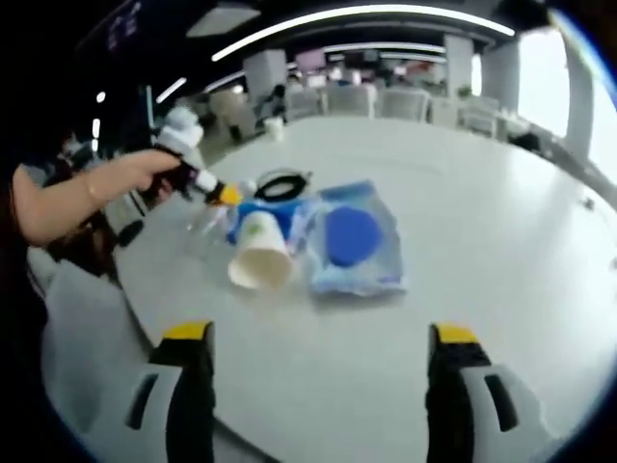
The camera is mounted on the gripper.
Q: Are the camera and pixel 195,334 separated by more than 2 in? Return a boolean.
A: true
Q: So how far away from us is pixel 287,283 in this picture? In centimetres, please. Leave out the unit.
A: 24.4
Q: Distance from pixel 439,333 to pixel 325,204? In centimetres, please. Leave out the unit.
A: 27.8
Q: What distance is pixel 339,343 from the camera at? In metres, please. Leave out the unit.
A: 0.181
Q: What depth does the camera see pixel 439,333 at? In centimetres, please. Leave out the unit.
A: 8.6
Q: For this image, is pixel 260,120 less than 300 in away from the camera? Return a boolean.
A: true
